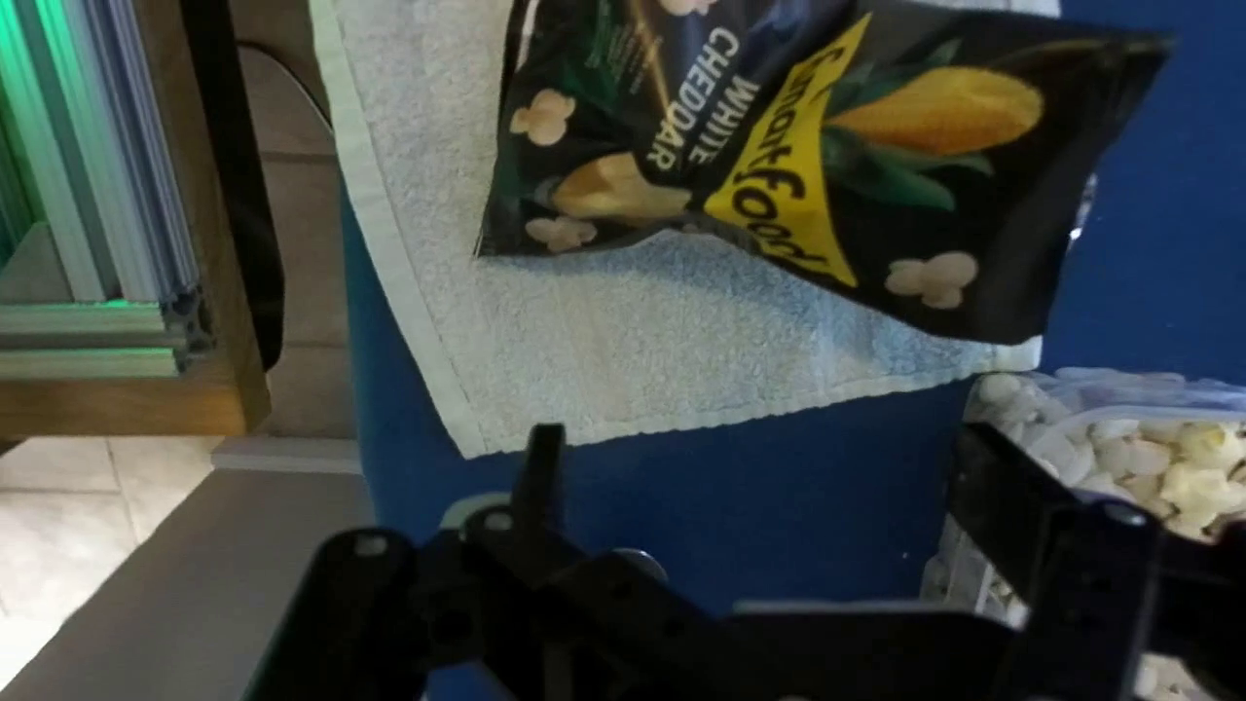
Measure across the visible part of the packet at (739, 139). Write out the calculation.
Actual span ≈ 15.1 cm
Endpoints: (501, 106), (1083, 189)
Apparent span = sqrt((1083 - 501)^2 + (189 - 106)^2) = 588 px
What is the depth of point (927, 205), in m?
0.159
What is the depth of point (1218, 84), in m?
0.223
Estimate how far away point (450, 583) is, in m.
0.111
